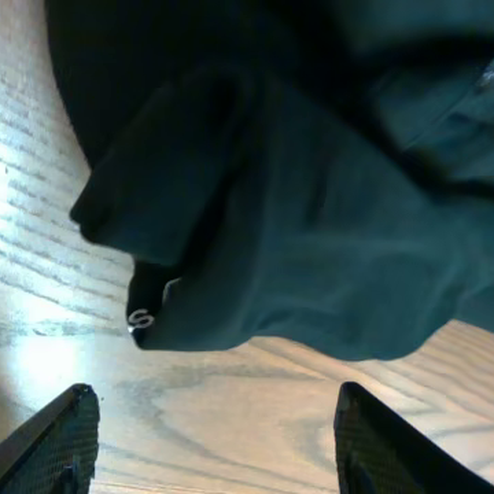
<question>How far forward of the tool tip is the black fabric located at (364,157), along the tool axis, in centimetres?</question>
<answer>8.3 cm.</answer>
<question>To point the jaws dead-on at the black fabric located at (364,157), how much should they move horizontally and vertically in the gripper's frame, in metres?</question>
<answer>0.055 m to the right / 0.032 m up.</answer>
